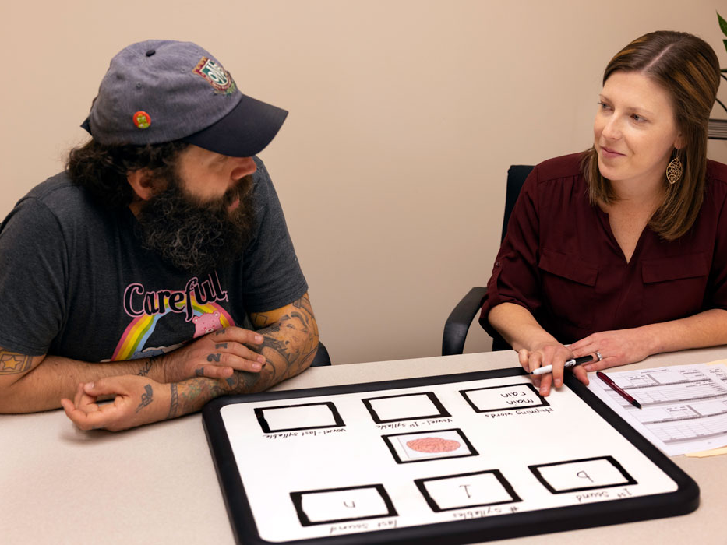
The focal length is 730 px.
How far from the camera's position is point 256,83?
2.68m

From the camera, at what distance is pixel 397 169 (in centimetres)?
295

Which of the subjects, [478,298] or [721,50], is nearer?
[478,298]

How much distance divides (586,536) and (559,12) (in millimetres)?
2352

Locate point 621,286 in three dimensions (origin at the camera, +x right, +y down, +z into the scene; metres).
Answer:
(0.69, 0.04, 1.95)

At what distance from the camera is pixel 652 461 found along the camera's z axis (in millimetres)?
1275

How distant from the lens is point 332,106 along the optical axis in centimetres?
280

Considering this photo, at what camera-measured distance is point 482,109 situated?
2963 mm

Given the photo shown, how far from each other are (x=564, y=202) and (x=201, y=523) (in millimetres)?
1326

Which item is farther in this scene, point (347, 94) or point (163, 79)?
point (347, 94)

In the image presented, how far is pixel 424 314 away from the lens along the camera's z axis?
3.19 meters

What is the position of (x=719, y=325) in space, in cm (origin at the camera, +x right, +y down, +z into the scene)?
(89, 13, 183)

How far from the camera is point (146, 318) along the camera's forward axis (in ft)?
5.01

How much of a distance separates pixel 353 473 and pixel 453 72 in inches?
80.8

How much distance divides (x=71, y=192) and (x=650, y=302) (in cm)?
144

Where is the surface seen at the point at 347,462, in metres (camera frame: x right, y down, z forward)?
(-0.03, 0.32, 1.23)

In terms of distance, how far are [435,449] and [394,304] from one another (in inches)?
73.4

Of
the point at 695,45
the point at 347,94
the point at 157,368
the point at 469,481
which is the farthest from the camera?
the point at 347,94

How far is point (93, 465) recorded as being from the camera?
1252 millimetres

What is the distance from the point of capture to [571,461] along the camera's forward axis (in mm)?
1263

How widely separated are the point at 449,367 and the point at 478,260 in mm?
1567

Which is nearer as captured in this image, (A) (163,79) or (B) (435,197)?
(A) (163,79)

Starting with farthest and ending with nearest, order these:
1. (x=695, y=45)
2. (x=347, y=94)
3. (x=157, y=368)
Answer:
(x=347, y=94), (x=695, y=45), (x=157, y=368)
